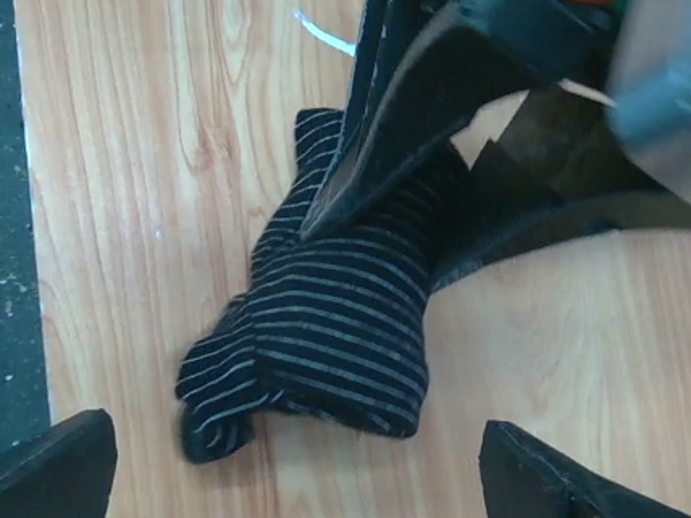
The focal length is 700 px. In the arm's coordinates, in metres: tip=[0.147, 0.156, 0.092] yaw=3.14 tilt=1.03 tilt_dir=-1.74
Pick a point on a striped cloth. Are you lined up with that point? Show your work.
Striped cloth: at (312, 349)
Going straight down, the gripper lands at: (245, 437)
Offset right in the image ≈ 0.012 m
Offset up in the image ≈ 0.022 m
Image right, in the arm's axes = (cos(yaw), sin(yaw)) = (cos(3.14), sin(3.14)) = (-1.000, 0.002)
Image up, in the arm's axes = (-sin(yaw), cos(yaw)) = (-0.002, -1.000)
Move = offset right * image right + offset up * image up = 0.012 * (-1.000, 0.002) + 0.022 * (-0.002, -1.000) = (-0.012, -0.022) m
Goal = tip + move = (0.147, 0.156) + (-0.012, -0.022) = (0.135, 0.134) m
Distance to move = sqrt((-0.012)^2 + (-0.022)^2) = 0.025 m
Lined up (within 0.02 m)? 0.025 >= 0.02, so no
